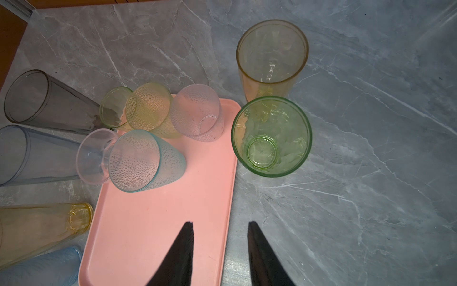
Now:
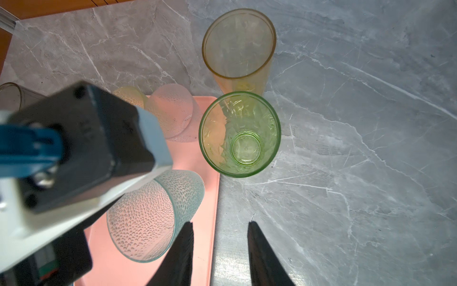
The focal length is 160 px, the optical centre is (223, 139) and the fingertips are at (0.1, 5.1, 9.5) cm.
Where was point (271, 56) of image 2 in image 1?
[303, 66]
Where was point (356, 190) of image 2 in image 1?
[367, 199]
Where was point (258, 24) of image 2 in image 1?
[290, 36]
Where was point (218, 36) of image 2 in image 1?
[251, 42]
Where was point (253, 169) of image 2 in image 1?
[274, 172]
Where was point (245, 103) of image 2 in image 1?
[274, 107]
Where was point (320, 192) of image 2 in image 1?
[332, 199]
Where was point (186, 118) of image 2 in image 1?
[204, 118]
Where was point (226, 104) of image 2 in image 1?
[255, 107]
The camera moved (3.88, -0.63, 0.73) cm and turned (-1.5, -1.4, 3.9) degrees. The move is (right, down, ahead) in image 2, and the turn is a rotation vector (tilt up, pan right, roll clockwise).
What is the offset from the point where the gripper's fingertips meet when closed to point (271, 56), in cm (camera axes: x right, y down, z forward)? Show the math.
In image 1: (303, 66)
Lens distortion: small
Without the rotation = (303, 66) rotated by (1.5, 1.4, -3.9) degrees = (304, 54)
Disparity in x = 304 − 271 = 33 px
Pixels from centre = 304 − 223 = 81 px
Depth = (focal length × move right − pixels from centre × move ahead) ÷ disparity = (160 × 3.88 − 81 × 0.73) ÷ 33 = (620.8 − 59.13) ÷ 33 = 561.67 ÷ 33 = 17.0 cm
Right of the camera ≈ 5.0 cm
Down from the camera ≈ -8.3 cm
From the fingertips = (right, down, depth) − fingertips = (5.0, -8.3, 17.0) − (0.1, 5.1, 9.5) = (4.9, -13.4, 7.5) cm
Would closing now pinch that exact spot? no
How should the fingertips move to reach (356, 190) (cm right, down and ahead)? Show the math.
In image 1: (367, 199)
Lens distortion: small
Without the rotation = (367, 199) rotated by (1.5, 1.4, -3.9) degrees = (377, 185)
Disparity in x = 377 − 356 = 21 px
Pixels from centre = 377 − 223 = 154 px
Depth = (focal length × move right − pixels from centre × move ahead) ÷ disparity = (160 × 3.88 − 154 × 0.73) ÷ 21 = (620.8 − 112.42) ÷ 21 = 508.38 ÷ 21 = 24.2 cm
Right of the camera ≈ 20.2 cm
Down from the camera ≈ 7.2 cm
From the fingertips = (right, down, depth) − fingertips = (20.2, 7.2, 24.2) − (0.1, 5.1, 9.5) = (20.1, 2.1, 14.7) cm
Would closing now pinch that exact spot? no
